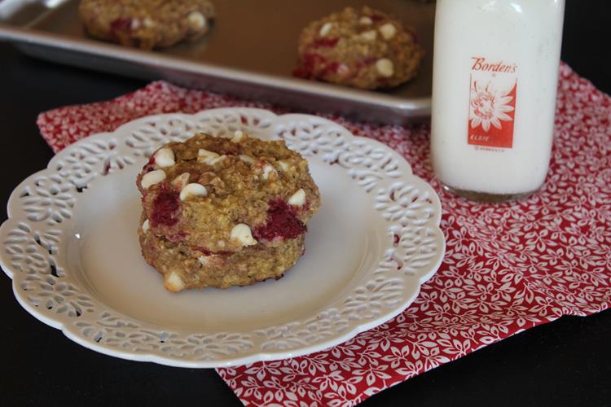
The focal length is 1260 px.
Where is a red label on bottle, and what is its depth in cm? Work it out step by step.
Location: (492, 103)
Edge pixels: (490, 146), (493, 63)
Apparent span = sqrt((493 - 490)^2 + (146 - 63)^2) = 83 px
Real span: about 4.2 cm
Distance from the camera = focal length * real span / apparent span = 1260 * 4.2 / 83 = 63.8 cm
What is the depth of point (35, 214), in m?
0.62
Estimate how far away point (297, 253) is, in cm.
60.2
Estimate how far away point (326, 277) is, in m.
0.60
